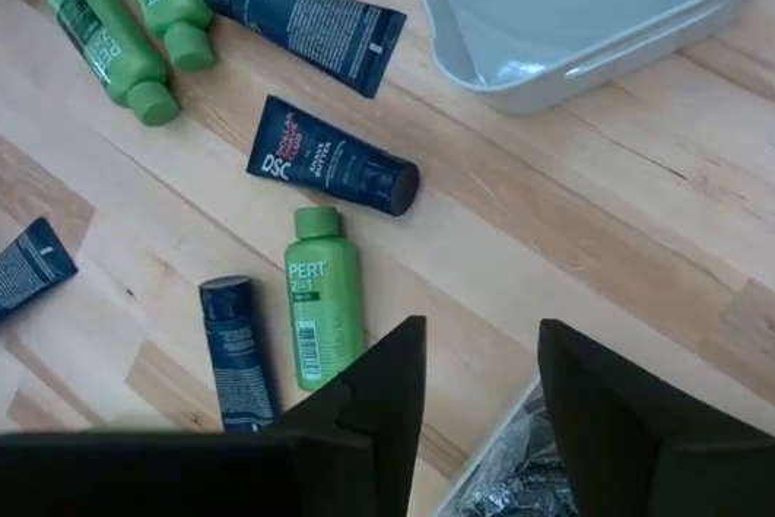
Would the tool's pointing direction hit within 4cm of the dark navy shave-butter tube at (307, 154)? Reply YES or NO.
NO

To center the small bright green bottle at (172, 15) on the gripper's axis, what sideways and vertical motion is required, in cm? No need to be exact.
left 16cm, up 9cm

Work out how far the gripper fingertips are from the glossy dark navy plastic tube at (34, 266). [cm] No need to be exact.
approximately 35cm

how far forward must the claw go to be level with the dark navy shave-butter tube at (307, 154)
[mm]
approximately 159mm

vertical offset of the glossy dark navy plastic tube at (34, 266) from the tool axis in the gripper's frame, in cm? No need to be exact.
down 6cm

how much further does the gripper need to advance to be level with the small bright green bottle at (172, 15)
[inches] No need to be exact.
approximately 8in

